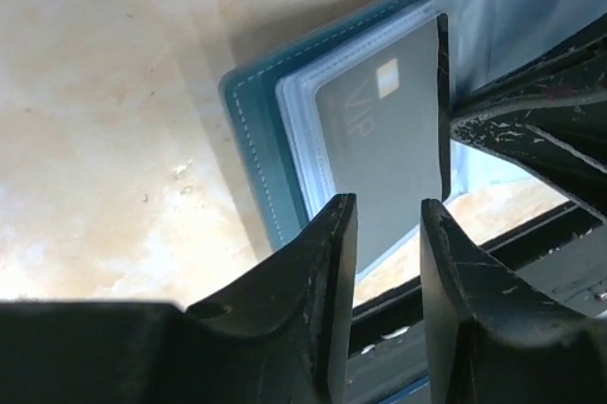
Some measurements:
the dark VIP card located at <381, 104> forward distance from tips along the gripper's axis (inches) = 1.5
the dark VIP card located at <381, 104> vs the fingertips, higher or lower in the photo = higher
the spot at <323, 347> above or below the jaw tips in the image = below
